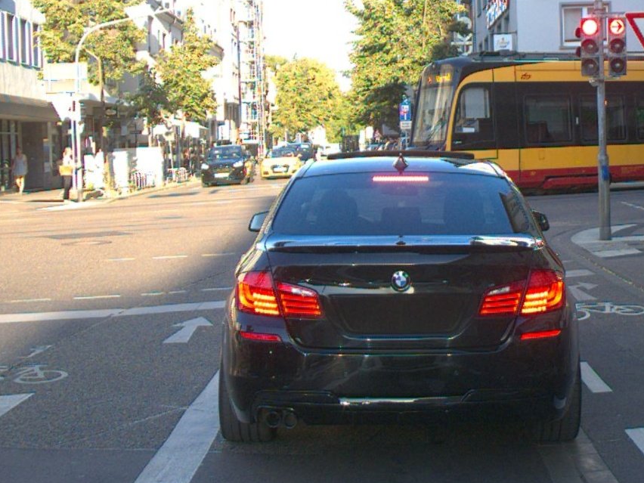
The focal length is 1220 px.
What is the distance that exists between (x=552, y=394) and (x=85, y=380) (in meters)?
3.98

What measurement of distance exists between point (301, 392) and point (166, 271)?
10205mm

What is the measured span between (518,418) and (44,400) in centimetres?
356

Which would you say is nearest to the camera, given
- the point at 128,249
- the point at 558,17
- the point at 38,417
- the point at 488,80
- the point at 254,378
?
the point at 254,378

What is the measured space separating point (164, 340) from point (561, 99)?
25279 millimetres

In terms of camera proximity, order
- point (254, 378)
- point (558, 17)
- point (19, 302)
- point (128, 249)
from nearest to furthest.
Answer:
point (254, 378) → point (19, 302) → point (128, 249) → point (558, 17)

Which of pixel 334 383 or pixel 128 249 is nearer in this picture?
pixel 334 383

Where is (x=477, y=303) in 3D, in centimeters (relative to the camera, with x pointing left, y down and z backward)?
(-72, 27, -567)

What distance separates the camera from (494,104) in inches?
1185

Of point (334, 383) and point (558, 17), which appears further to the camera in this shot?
point (558, 17)

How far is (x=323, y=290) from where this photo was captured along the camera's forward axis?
224 inches

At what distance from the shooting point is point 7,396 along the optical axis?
26.5 feet

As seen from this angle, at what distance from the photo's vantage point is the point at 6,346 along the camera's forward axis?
1006 cm

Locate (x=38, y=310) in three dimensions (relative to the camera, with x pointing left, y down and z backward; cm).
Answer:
(271, 62, -1211)

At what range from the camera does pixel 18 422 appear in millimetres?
7179

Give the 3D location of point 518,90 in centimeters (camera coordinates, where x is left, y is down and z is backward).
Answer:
(-491, -360, -3012)

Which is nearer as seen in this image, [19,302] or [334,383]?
[334,383]

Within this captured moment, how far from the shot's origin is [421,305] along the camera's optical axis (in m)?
5.70

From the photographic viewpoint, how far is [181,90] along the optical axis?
66081 mm

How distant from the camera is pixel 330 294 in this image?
5.63 meters

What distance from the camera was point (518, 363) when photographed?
5.53m

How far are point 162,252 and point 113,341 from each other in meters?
7.94

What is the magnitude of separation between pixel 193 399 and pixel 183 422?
1.44 ft
